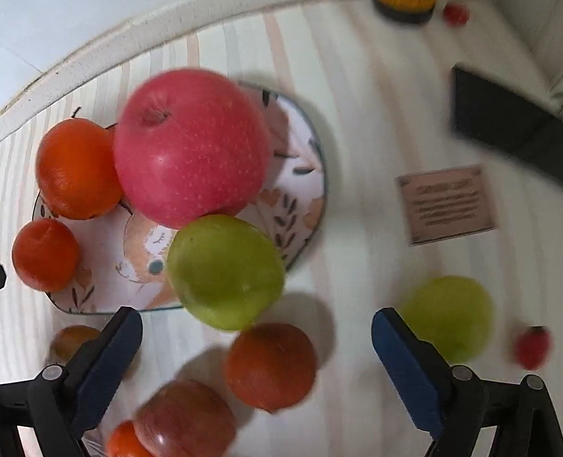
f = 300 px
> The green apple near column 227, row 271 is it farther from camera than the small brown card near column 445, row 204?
no
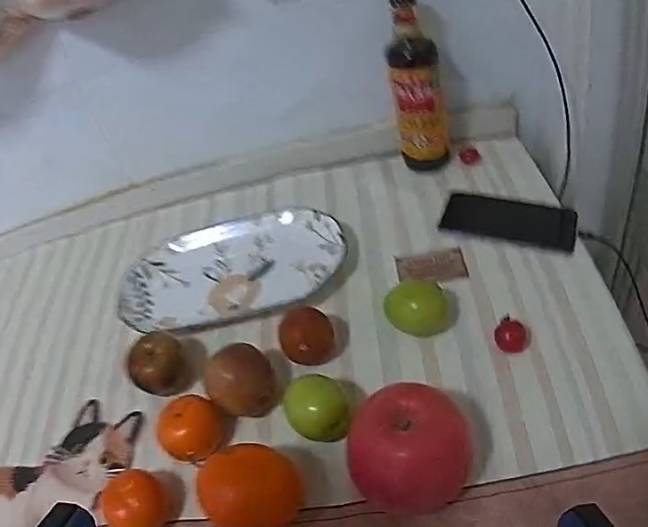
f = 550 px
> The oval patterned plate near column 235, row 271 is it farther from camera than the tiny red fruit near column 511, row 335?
yes
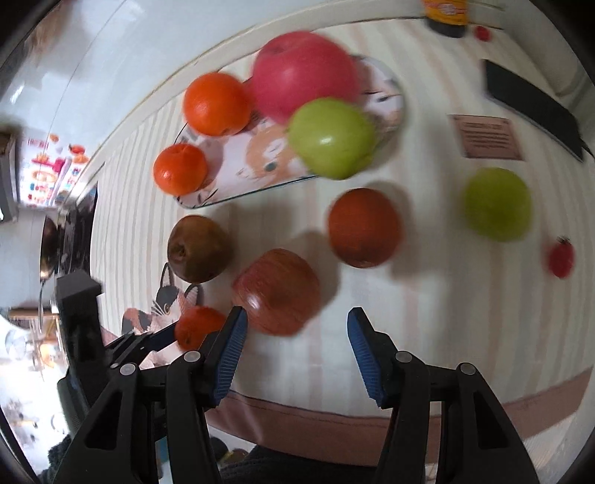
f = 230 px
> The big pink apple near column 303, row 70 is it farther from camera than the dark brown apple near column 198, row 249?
no
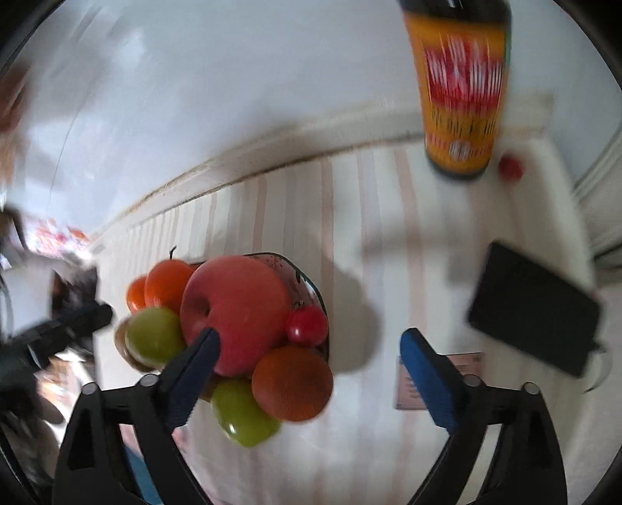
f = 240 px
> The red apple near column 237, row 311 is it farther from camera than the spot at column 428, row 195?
no
